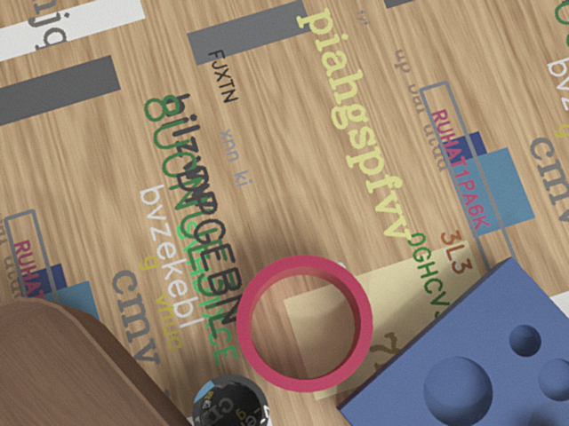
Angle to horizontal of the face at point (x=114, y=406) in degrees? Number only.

0

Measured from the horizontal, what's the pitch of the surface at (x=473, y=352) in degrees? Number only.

0

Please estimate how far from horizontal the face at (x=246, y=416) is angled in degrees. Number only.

0

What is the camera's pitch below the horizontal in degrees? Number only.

79

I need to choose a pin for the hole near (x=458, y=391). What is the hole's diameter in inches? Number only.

2

